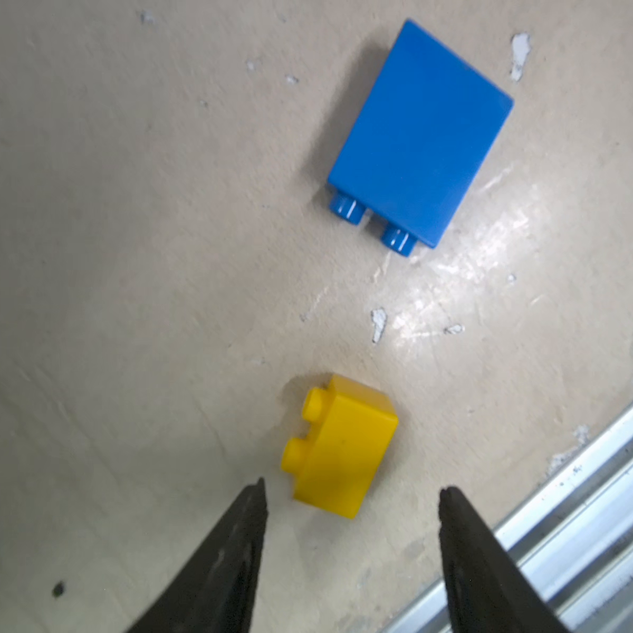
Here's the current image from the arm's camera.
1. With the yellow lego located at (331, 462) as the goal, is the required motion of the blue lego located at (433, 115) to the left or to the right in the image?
Left.
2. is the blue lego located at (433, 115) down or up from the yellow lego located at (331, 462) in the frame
Up.
